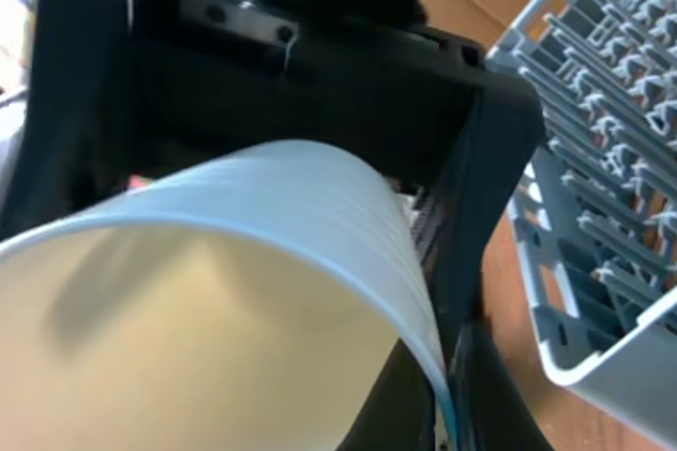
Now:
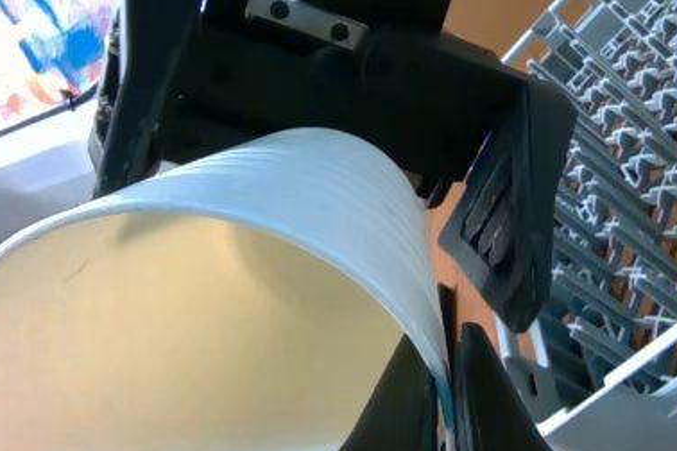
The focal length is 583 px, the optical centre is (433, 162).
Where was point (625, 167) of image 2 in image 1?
[651, 116]
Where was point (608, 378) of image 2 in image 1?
[640, 319]
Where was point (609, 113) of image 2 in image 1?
[632, 64]
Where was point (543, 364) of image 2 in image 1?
[573, 314]
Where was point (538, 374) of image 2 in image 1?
[568, 325]
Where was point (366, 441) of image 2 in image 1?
on the gripper
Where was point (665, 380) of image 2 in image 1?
out of view
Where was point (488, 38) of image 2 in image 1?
out of view
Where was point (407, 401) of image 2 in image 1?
on the gripper
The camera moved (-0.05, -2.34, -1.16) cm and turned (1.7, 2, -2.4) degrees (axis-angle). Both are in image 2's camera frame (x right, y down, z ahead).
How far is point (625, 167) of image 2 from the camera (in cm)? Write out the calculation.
Same point in image 1: (651, 116)
Lens distortion: small
Corrected for the turn = (651, 116) rotated by (-1.7, -2, 2.4) degrees = (629, 142)
Shift in y = 142 - 167 = -25 px
Pixels from centre = 142 - 162 = -20 px
Depth = (focal length * move down - pixels from centre * move ahead) / shift = (583 * (-2.34) - (-20) * (-1.16)) / (-25) = (-1364.22 - 23.2) / (-25) = -1387.42 / (-25) = 55.5 cm
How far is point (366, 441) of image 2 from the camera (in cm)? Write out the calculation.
Same point in image 1: it moves with the camera, so can't triangulate
Depth by eye: about 6.0 cm
